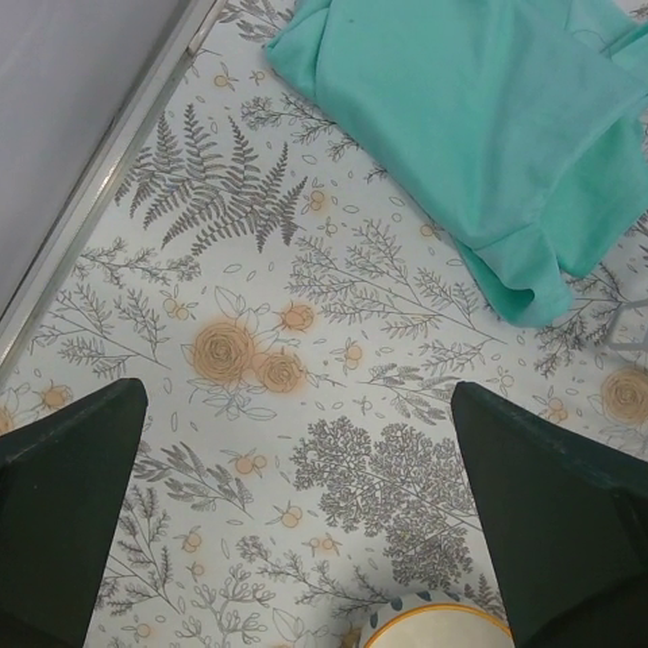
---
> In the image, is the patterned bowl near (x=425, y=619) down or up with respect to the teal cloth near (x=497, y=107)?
down
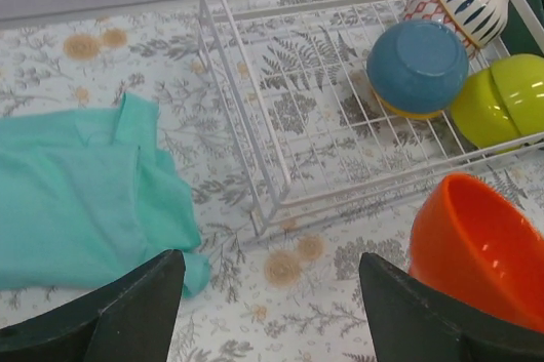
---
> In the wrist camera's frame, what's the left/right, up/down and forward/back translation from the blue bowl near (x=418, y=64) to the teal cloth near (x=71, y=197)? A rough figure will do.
left: 36 cm, down: 15 cm, back: 4 cm
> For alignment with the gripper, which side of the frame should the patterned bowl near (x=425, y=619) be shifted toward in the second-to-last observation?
left
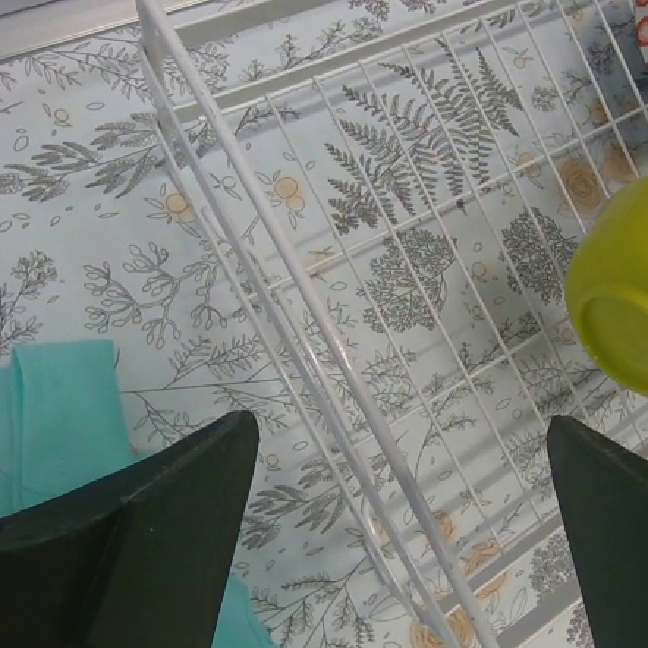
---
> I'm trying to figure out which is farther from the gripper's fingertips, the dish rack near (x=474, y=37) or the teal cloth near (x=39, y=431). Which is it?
the dish rack
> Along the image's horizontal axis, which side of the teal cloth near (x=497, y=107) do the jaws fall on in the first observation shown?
left
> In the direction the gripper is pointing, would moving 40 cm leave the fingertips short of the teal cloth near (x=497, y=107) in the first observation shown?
no
